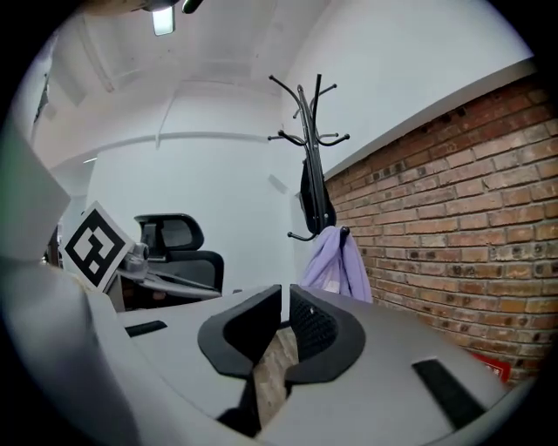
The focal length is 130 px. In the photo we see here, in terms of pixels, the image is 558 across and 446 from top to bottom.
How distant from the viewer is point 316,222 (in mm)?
416

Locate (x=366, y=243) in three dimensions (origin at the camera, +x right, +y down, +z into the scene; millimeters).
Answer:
(475, 126, 678)

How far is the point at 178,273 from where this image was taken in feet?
1.401

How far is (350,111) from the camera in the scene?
1.766 ft

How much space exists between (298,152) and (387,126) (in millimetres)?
808

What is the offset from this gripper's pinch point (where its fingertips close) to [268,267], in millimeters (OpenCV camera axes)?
(-145, 399, 1125)

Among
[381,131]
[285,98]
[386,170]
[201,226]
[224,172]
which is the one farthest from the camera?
[285,98]

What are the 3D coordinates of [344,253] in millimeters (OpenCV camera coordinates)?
(139, 72, 280)

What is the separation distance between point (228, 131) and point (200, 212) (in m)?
0.916

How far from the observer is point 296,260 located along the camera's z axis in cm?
118.2

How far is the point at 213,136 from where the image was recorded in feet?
3.806

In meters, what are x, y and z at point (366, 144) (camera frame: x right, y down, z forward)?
(0.379, -0.355, 0.493)

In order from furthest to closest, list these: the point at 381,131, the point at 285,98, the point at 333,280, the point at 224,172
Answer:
the point at 285,98
the point at 224,172
the point at 381,131
the point at 333,280

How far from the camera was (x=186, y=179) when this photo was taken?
3.463 ft

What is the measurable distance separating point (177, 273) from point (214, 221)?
0.750 meters

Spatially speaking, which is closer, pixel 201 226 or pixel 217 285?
pixel 217 285

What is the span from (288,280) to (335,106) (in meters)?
1.481

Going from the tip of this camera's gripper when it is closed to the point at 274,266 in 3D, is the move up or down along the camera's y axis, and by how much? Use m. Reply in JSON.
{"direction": "down", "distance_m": 0.395}

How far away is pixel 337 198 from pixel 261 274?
3.158 ft

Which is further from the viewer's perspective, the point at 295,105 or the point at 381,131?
the point at 295,105

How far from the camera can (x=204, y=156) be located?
1122 millimetres

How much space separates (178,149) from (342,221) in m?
1.670

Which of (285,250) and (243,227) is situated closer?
(243,227)

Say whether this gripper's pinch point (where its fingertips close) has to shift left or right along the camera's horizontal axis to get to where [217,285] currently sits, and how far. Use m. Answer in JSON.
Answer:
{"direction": "left", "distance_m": 0.289}

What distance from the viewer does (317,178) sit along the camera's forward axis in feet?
1.367

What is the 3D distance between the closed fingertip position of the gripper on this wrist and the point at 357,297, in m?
0.270

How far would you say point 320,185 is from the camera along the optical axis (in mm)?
413
